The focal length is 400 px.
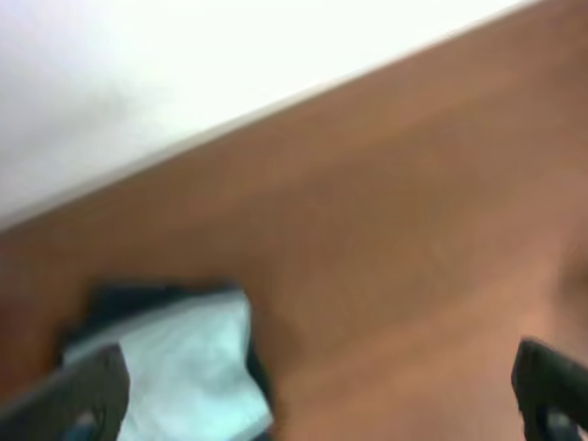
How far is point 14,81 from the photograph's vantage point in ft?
1.711

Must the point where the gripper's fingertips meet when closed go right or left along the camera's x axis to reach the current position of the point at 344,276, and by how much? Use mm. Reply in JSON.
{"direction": "right", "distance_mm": 65}

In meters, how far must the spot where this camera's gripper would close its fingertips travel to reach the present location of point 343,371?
0.441

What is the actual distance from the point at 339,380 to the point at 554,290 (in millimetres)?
301

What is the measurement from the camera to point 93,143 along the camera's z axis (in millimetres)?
644

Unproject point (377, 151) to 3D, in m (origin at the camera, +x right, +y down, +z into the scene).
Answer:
(0.133, -0.110, 0.622)

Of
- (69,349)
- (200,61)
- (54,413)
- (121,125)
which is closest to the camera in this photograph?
(54,413)

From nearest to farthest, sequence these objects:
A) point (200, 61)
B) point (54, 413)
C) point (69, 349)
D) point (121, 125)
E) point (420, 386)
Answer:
point (54, 413) → point (420, 386) → point (69, 349) → point (200, 61) → point (121, 125)

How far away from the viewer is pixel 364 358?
0.504 metres

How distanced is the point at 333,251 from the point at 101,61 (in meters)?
0.400

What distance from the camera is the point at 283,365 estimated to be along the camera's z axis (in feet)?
1.705

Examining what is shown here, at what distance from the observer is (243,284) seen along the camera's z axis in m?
0.576

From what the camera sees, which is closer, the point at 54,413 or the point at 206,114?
the point at 54,413

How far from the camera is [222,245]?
1.991ft

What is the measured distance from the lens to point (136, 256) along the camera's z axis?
0.627 metres

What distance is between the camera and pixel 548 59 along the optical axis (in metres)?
0.633

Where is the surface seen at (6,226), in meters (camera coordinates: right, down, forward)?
(-0.479, 0.009, 0.698)

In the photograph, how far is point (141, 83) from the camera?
22.94 inches

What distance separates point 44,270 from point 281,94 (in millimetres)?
473

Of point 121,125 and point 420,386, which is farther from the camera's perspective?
point 121,125

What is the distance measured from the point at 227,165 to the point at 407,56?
369 mm

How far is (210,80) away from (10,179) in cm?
34.7

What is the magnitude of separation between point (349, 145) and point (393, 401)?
379mm

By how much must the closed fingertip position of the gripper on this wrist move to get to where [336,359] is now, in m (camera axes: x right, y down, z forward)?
(0.049, 0.146, 0.415)

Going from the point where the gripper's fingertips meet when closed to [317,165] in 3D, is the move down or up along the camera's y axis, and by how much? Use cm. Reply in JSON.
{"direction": "up", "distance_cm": 12.0}

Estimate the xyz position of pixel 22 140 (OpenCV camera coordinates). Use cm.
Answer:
(-38.7, -11.5, 59.5)

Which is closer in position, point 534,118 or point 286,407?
point 286,407
